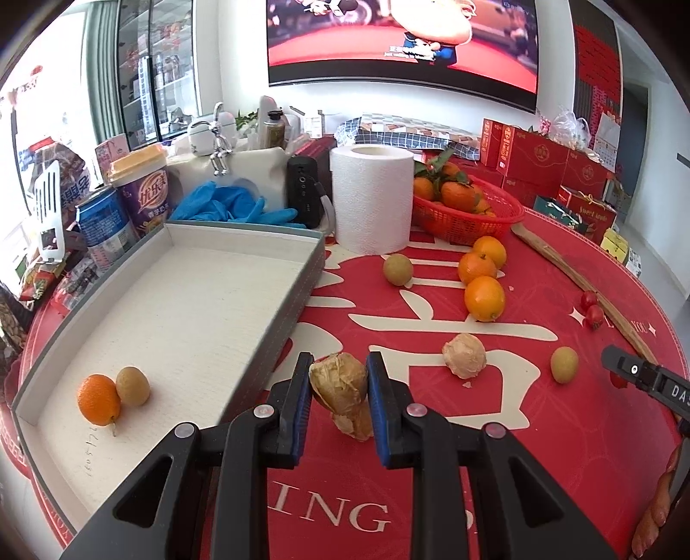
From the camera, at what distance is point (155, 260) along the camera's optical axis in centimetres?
25.4

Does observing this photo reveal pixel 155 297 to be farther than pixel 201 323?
Yes

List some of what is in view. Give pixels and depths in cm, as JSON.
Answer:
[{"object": "grey-rimmed white tray", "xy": [216, 297], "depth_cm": 21.2}, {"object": "papery husked physalis", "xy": [341, 390], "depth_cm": 9.9}, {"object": "small green-brown fruit", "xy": [133, 384], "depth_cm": 12.3}, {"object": "paper towel roll", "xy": [371, 198], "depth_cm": 22.6}]

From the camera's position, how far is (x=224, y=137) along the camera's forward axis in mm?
234

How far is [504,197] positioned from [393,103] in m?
1.613

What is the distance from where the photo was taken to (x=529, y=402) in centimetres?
13.7

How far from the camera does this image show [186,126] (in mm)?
1457

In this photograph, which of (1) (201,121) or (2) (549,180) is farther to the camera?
(2) (549,180)

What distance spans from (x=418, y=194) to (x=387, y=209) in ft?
0.240

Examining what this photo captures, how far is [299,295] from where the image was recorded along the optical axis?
185 millimetres

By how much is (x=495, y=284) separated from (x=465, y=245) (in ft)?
0.354

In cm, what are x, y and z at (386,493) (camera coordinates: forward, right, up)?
(10.8, 2.4, -10.3)

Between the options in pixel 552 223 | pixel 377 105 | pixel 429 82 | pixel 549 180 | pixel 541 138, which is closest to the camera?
pixel 552 223

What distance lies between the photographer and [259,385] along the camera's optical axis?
0.143m

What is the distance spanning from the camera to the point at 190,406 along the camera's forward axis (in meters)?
0.138

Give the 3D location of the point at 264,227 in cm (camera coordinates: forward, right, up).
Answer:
(23.3, -7.0, 6.1)

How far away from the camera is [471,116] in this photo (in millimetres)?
1360

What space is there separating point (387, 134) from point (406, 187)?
1.360 metres
